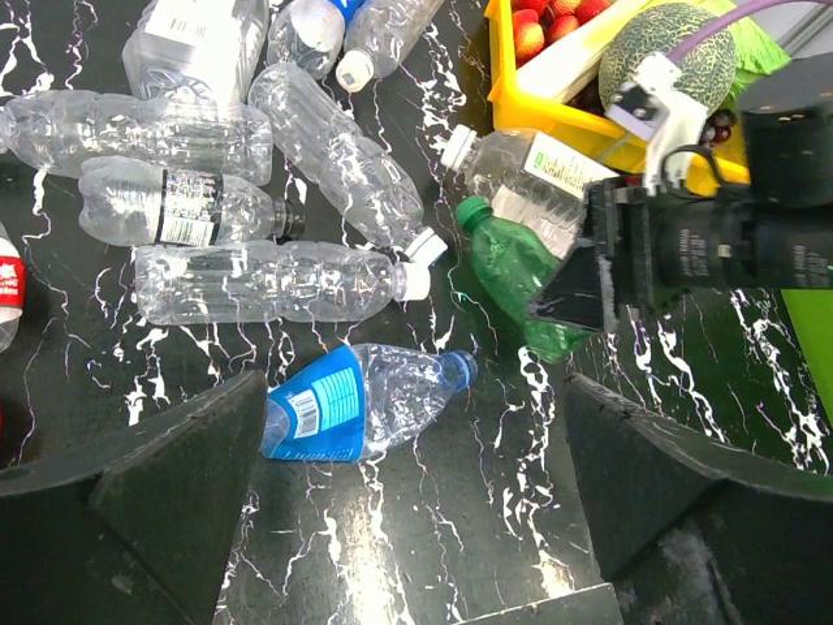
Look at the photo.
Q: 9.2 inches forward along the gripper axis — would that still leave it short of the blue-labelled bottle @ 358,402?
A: no
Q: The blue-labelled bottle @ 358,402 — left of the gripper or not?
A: yes
